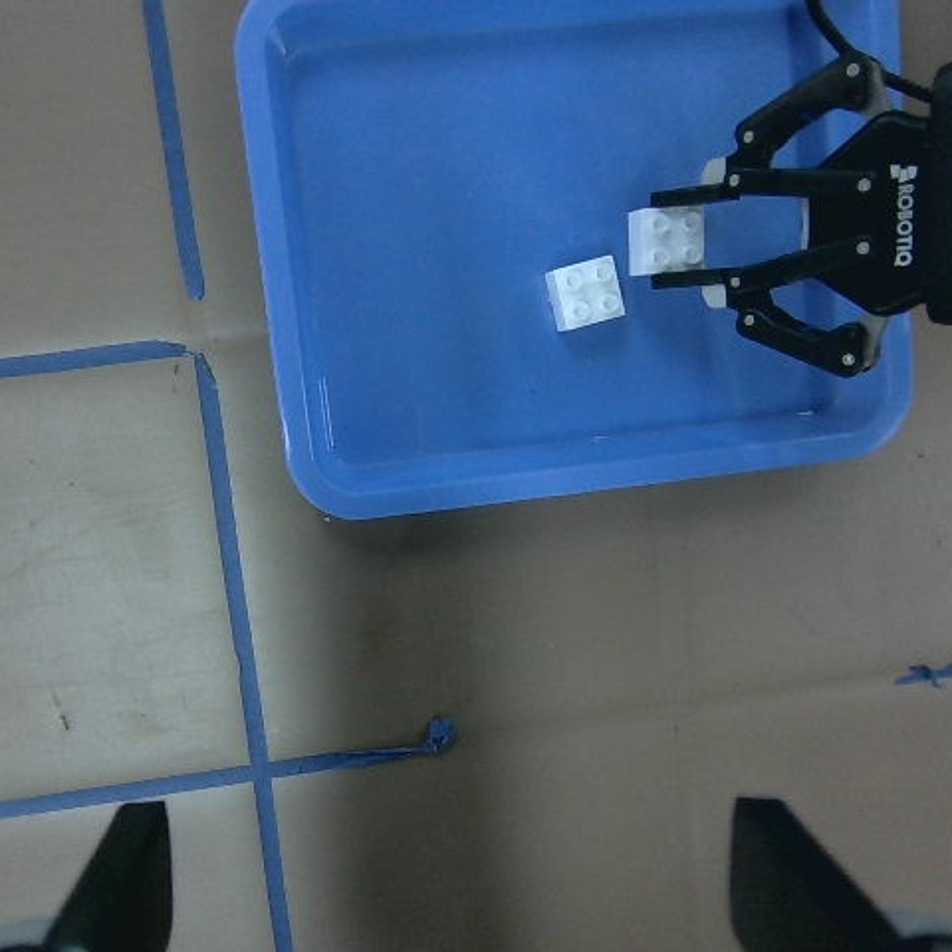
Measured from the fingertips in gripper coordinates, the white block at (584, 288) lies 8.9 centimeters to the right, 12.0 centimeters up and 33.6 centimeters forward.
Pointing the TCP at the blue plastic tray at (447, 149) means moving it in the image up.
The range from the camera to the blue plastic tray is 48.4 centimeters.
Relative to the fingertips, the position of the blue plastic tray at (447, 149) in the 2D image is higher.
